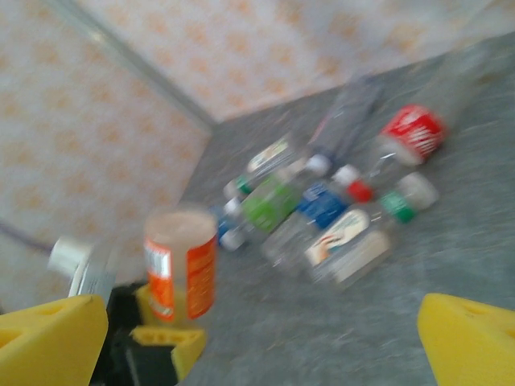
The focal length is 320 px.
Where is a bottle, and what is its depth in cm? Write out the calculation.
Location: (181, 232)
Edge pixels: (147, 265), (214, 265)
Size in the image = 214 - 147 = 67 px
Physical size ≈ 5.5 cm
Depth = focal length · physical size / size in the image = 320 · 5.5 / 67 = 26.3 cm
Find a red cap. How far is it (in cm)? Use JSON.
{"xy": [358, 189], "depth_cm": 38.9}
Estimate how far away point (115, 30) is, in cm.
72.8
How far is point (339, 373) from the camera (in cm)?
33.6
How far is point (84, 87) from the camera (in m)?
0.71
